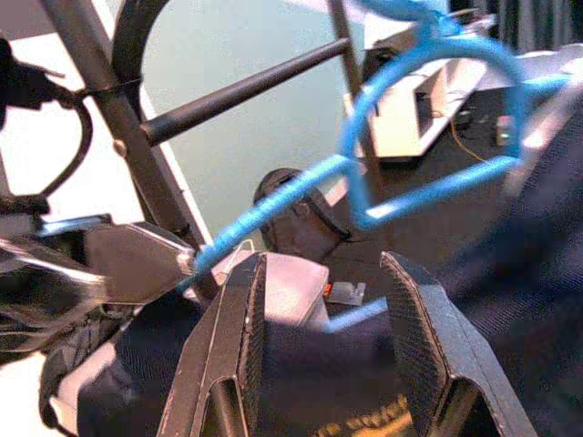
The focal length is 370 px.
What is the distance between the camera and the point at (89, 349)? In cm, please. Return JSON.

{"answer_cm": 78.1}

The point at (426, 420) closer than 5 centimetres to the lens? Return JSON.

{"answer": false}

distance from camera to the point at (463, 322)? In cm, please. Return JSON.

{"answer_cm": 7.7}

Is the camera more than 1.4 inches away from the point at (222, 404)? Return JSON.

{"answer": true}

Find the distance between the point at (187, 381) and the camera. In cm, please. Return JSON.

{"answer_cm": 6.8}

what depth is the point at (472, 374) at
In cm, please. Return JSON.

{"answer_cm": 6.9}

